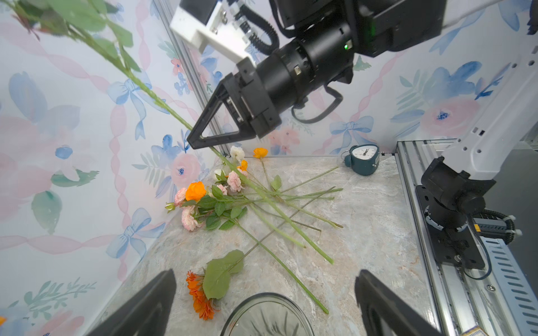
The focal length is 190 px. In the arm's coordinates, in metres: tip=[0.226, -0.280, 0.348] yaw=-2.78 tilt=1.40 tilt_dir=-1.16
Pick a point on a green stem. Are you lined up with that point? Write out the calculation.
Green stem: pixel (281, 232)
Where the gripper would land if it went straight down: below the picture
Gap right in the picture: about -0.048 m
Gap up in the picture: about 0.255 m
Picture right, in the arm's axes = (cos(yaw), sin(yaw)) = (cos(-2.78), sin(-2.78)) = (-0.935, -0.354)
Picture up, in the arm's axes = (-sin(yaw), cos(yaw)) = (0.354, -0.935)
Move = gap right * picture right + gap up * picture up = -0.048 * (-0.935, -0.354) + 0.255 * (0.354, -0.935) = (0.135, -0.221) m
Goal = tip + move = (0.226, -0.280) + (0.135, -0.221) = (0.361, -0.501) m
Distance to move = sqrt(0.135^2 + (-0.221)^2) = 0.259 m
Lined up (within 0.02 m)? 0.259 >= 0.02, so no
